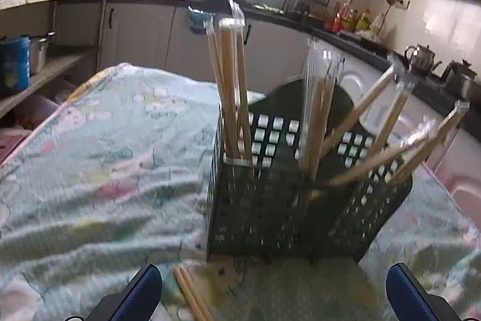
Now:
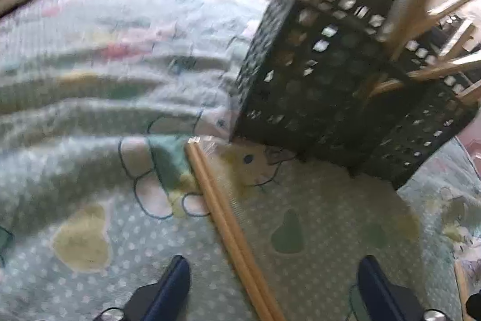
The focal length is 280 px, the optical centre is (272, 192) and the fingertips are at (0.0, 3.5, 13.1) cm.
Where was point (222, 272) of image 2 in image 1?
out of view
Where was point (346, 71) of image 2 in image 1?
[277, 198]
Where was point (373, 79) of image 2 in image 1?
[304, 193]
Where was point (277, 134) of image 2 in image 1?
[241, 248]
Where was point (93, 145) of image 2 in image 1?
[110, 281]
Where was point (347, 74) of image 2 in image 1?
[279, 200]
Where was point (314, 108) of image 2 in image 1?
[263, 226]
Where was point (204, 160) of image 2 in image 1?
[188, 281]
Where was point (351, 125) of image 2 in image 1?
[302, 225]
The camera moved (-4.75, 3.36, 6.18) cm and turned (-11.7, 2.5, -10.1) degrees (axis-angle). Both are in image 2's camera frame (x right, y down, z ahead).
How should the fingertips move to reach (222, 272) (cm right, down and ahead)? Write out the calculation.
Same point in image 1: out of view, so can't triangulate
Depth by eye ≈ 13.0 cm
Right of the camera ≈ -2.4 cm
Down from the camera ≈ 3.9 cm
Offset = (right, down, depth) - fingertips = (-2.4, 3.9, 13.0) - (0.0, 3.5, 13.1) = (-2.4, 0.4, -0.1) cm
Between the fingers? maybe
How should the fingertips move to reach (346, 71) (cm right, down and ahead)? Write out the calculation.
Same point in image 1: (277, 198)
Lens distortion: too large to triangulate
Depth by eye ≈ 15.3 cm
Right of the camera ≈ 4.5 cm
Down from the camera ≈ -7.3 cm
Offset = (right, down, depth) - fingertips = (4.5, -7.3, 15.3) - (0.0, 3.5, 13.1) = (4.5, -10.8, 2.2) cm
Between the fingers? no
